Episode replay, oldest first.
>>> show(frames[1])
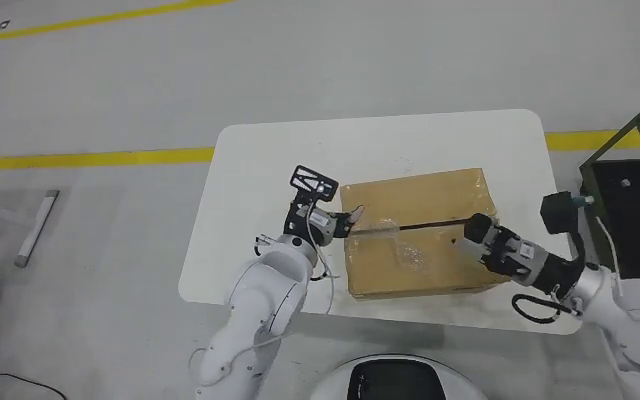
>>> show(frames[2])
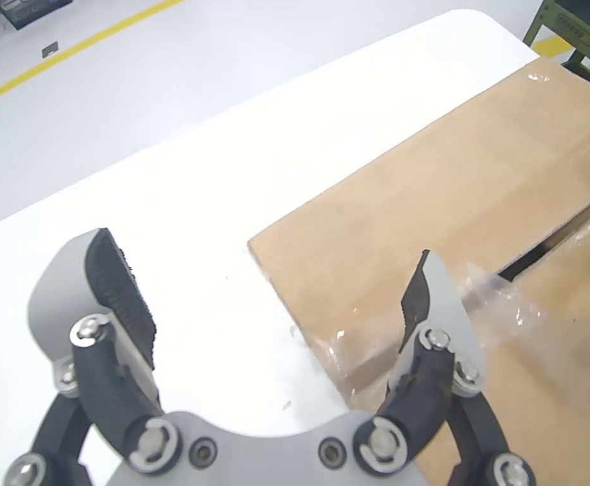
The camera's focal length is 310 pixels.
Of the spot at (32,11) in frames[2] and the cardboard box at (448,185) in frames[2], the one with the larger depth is the spot at (32,11) in frames[2].
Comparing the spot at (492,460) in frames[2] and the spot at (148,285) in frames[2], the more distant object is the spot at (148,285) in frames[2].
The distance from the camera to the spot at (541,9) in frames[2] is 741 millimetres.
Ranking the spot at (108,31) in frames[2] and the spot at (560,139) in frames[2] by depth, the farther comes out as the spot at (108,31) in frames[2].
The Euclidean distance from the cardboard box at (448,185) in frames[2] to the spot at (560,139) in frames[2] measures 94 millimetres.
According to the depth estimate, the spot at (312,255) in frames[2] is 225 millimetres from the camera.
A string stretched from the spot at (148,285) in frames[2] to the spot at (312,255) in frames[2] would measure 286 millimetres.
